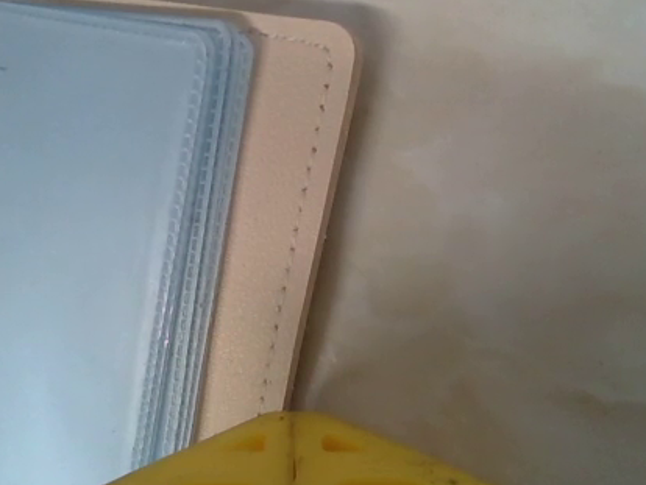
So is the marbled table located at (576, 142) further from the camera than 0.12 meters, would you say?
no
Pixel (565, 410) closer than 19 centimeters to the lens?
yes
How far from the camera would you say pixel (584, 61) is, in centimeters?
7.8 centimeters
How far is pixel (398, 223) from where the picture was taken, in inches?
3.5 inches
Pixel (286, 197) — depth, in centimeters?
8.7 centimeters
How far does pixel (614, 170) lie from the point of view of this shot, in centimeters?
7.7 centimeters
